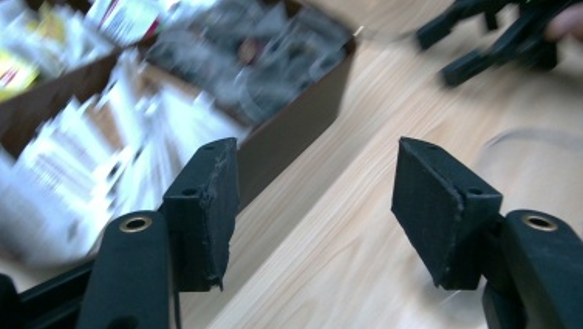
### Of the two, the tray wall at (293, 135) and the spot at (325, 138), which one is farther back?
the spot at (325, 138)

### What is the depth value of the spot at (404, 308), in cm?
about 18.4 cm

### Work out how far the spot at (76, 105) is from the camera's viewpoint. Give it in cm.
about 20.9 cm

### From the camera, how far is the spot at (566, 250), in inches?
about 2.4 in

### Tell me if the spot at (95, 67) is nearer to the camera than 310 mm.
yes

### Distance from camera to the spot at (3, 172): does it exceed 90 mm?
yes

